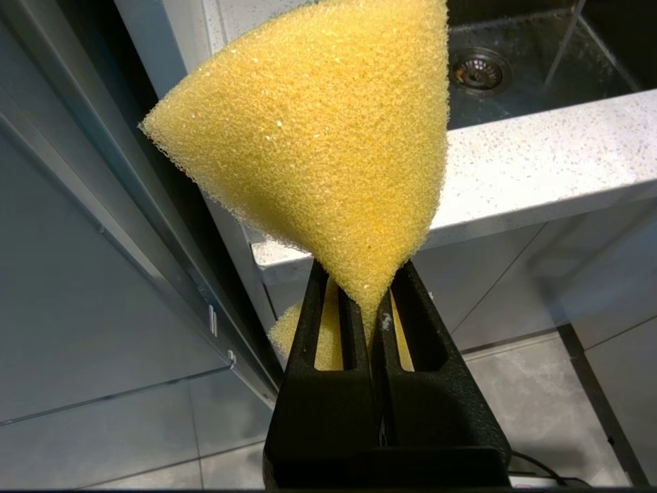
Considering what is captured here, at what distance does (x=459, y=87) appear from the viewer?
0.782 m

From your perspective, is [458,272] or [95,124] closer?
[95,124]

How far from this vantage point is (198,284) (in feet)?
1.073

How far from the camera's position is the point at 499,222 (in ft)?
1.318

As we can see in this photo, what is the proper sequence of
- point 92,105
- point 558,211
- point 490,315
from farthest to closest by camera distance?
point 490,315, point 558,211, point 92,105

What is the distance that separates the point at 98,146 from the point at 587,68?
826 millimetres

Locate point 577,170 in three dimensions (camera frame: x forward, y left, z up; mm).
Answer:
(409, -230, 70)

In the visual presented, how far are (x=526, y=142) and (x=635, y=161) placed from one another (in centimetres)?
9.9

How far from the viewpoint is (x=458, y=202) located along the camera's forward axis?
15.52 inches

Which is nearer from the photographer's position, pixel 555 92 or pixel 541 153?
pixel 541 153

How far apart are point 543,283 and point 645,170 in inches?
8.75

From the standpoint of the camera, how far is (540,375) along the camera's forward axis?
90.0cm

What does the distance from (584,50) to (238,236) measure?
2.424ft

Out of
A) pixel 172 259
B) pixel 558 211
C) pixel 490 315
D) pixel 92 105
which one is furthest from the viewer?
pixel 490 315

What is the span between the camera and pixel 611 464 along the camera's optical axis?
85.1 centimetres

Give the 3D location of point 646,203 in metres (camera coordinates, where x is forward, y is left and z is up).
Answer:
(0.441, -0.316, 0.042)

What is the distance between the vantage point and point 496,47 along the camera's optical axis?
32.64 inches

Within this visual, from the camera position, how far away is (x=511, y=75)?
79.2 centimetres

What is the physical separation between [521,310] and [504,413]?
0.979 ft

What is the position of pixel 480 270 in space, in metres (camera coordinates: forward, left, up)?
(0.500, -0.171, -0.027)

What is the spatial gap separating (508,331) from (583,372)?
237mm

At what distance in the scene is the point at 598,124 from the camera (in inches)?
17.08
